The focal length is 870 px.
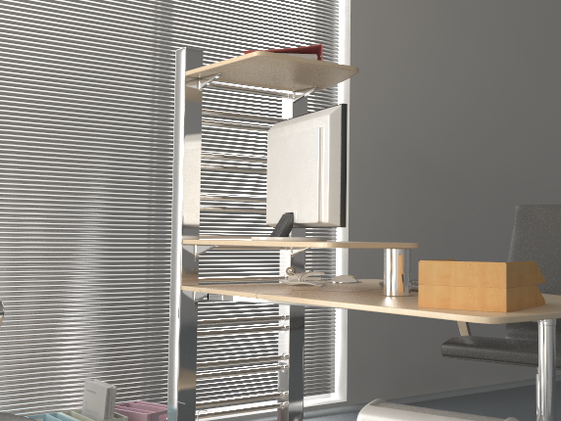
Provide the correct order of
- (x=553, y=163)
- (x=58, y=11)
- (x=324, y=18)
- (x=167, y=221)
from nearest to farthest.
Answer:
(x=58, y=11) → (x=167, y=221) → (x=324, y=18) → (x=553, y=163)

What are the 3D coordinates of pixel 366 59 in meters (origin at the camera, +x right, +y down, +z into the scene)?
(0.47, -0.82, 4.68)

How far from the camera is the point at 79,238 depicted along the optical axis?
12.5ft

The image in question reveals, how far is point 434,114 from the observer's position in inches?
196

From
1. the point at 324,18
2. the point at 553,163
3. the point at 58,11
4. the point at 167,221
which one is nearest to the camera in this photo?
the point at 58,11

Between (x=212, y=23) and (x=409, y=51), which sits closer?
(x=212, y=23)

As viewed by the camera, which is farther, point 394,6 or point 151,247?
point 394,6

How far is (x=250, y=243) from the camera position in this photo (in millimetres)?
2665

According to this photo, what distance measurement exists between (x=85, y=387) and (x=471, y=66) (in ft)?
9.71

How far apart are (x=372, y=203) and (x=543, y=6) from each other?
2.01 metres

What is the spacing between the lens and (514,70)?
5399 millimetres

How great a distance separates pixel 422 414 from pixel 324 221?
642 millimetres

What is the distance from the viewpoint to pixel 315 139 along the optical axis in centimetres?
266

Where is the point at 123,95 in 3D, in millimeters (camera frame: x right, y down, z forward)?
(-703, -519, 3931)

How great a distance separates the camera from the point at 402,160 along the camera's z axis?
4.82 m

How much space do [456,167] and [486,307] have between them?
3.12 m

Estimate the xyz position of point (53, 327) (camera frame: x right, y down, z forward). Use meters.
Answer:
(-0.95, 0.49, 3.72)

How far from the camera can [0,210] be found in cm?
360

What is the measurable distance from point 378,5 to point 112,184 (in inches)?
72.6

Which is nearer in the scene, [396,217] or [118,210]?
[118,210]

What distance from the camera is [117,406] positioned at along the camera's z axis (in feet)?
12.1

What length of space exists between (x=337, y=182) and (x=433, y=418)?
2.44ft

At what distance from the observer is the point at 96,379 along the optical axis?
361cm
